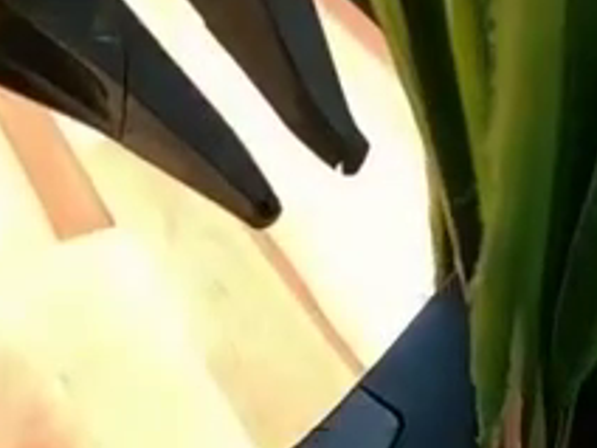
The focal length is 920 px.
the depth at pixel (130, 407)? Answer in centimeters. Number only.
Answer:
31.9
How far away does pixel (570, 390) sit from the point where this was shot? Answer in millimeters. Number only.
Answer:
80
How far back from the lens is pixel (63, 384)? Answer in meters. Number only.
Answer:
0.324
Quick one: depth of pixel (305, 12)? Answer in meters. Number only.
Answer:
0.192
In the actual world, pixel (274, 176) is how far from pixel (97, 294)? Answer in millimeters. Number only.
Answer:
98
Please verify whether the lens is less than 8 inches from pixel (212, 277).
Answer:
No
